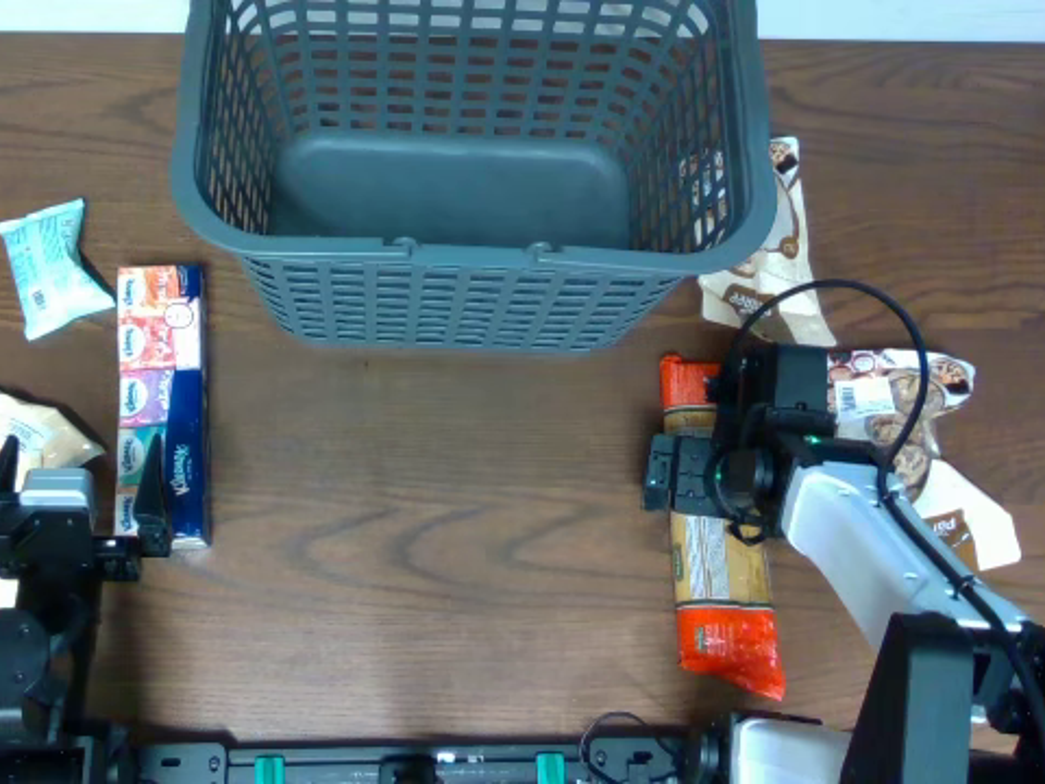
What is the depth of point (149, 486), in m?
0.716
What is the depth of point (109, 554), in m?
0.683
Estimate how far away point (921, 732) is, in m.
0.441
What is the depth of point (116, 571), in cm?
71.7
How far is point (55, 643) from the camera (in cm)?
60.7
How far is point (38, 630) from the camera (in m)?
0.590
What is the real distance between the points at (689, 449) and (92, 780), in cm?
52.4
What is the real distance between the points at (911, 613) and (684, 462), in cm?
37.0
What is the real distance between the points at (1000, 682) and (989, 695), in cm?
0.9
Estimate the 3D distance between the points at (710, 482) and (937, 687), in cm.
37.5
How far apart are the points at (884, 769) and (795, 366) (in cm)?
32.6
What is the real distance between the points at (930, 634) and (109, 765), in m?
0.523
